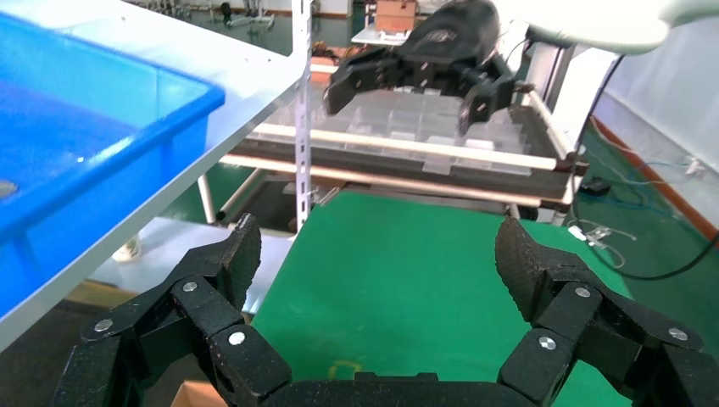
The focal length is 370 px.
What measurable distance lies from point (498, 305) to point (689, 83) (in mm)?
2579

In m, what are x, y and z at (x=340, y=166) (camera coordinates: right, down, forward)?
(-0.055, -0.113, 1.012)

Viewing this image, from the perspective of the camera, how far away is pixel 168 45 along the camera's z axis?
56.6 cm

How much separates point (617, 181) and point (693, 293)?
979 mm

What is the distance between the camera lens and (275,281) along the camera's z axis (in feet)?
1.967

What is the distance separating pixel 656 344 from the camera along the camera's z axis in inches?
3.67

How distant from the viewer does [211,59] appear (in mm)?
571

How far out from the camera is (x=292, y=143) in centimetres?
105.6

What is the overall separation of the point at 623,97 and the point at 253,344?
3.514 meters

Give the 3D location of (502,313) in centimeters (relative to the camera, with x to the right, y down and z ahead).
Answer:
(22.1, 16.4, 57.3)

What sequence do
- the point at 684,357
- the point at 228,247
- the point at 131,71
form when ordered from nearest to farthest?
1. the point at 684,357
2. the point at 228,247
3. the point at 131,71

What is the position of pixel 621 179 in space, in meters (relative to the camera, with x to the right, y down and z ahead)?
(1.760, -0.193, 2.461)

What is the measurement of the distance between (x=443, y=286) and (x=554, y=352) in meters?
0.544

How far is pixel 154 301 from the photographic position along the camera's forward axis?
0.104 metres

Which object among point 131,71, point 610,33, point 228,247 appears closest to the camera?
point 228,247

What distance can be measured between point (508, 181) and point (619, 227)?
1.505m

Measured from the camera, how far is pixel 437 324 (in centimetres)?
54.9

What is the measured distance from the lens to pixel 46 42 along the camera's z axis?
1.134 feet

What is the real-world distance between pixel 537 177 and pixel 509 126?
24.8cm

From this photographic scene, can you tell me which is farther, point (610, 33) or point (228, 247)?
point (610, 33)

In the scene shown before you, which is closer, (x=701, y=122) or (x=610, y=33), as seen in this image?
(x=610, y=33)

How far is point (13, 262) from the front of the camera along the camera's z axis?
0.647ft
